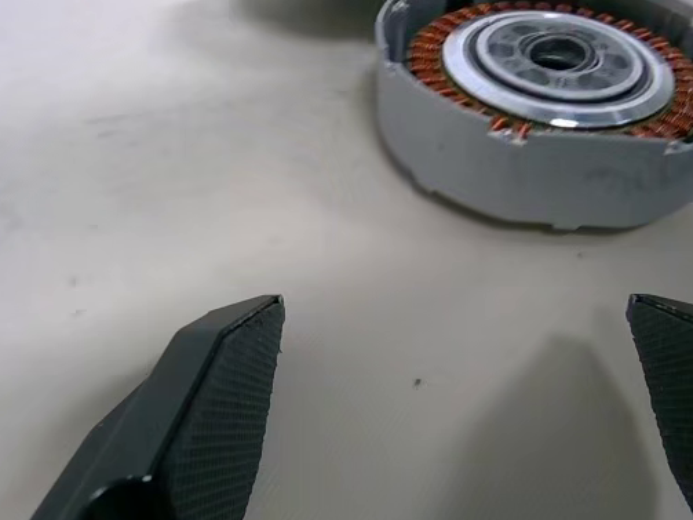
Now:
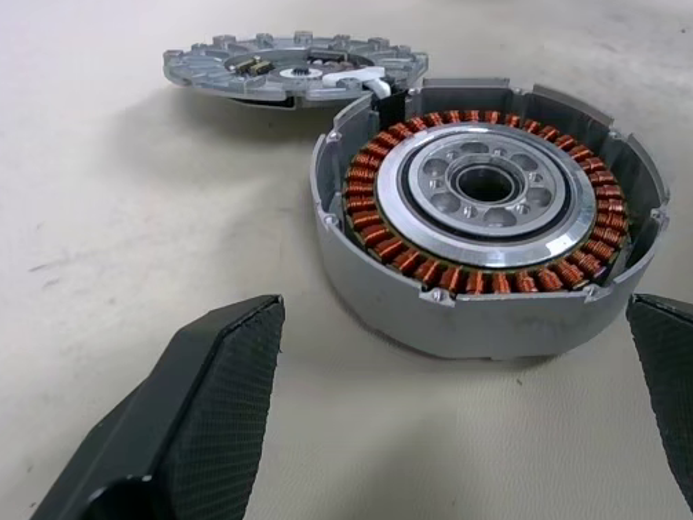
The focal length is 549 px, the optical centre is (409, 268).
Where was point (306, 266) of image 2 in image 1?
[361, 140]
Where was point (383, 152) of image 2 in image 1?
[449, 29]
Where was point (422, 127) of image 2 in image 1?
[489, 12]
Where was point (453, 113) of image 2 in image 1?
[523, 3]
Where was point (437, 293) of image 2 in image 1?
[506, 132]
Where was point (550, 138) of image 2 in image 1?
[626, 30]
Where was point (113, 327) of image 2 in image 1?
[162, 175]
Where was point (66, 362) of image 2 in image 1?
[113, 199]
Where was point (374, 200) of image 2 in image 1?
[439, 65]
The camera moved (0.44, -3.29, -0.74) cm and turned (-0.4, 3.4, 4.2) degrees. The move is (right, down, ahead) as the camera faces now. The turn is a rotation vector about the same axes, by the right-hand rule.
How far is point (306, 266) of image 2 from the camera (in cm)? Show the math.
In image 1: (361, 140)
Lens distortion: small
Corrected for the turn = (361, 140) rotated by (0.4, -3.4, -4.2) degrees = (318, 140)
Parallax in y = 140 - 266 = -126 px
Pixels from centre = 140 - 268 = -128 px
Depth = (focal length × move down - pixels from centre × move ahead) / parallax = (549 × (-3.29) - (-128) × (-0.74)) / (-126) = (-1806.21 - 94.72) / (-126) = -1900.93 / (-126) = 15.1 cm
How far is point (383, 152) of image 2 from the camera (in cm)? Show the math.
In image 1: (449, 29)
Lens distortion: small
Corrected for the turn = (449, 29) rotated by (0.4, -3.4, -4.2) degrees = (399, 24)
Parallax in y = 24 - 152 = -128 px
Pixels from centre = 24 - 268 = -244 px
Depth = (focal length × move down - pixels from centre × move ahead) / parallax = (549 × (-3.29) - (-244) × (-0.74)) / (-128) = (-1806.21 - 180.56) / (-128) = -1986.77 / (-128) = 15.5 cm
